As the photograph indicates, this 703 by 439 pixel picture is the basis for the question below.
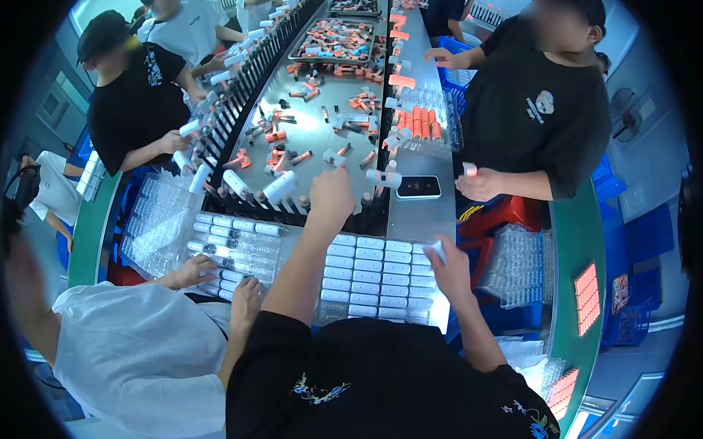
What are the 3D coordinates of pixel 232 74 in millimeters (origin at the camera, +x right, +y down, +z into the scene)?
(-461, -569, 668)

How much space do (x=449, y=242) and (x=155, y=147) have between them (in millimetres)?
952

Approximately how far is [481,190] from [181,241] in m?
0.944

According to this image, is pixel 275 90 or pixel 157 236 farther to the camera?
pixel 275 90

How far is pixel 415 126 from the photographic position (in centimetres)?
78.5

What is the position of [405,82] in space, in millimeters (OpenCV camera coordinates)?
(158, -404, 572)

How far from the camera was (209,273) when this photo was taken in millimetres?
585

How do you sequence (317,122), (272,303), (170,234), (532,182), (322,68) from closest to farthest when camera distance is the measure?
(272,303) → (532,182) → (170,234) → (317,122) → (322,68)

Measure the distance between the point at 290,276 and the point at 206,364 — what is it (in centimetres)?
30.7

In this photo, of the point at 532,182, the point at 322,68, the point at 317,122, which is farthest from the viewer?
the point at 322,68

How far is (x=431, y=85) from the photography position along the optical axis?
2.976 feet

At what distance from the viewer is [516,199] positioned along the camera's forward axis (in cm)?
107.0

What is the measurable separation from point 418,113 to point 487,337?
0.804 meters

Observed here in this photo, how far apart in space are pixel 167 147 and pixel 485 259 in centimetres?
150.8

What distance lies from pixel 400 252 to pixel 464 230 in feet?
3.669

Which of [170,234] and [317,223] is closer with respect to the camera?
[317,223]

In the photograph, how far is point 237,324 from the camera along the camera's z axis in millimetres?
420

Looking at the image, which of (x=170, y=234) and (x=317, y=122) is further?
(x=317, y=122)

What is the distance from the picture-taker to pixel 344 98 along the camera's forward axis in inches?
33.90

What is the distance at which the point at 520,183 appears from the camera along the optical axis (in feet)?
1.705

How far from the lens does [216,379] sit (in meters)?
0.263

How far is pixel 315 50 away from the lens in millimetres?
925

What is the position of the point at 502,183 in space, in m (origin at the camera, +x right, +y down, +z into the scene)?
(0.423, -0.102, 0.530)
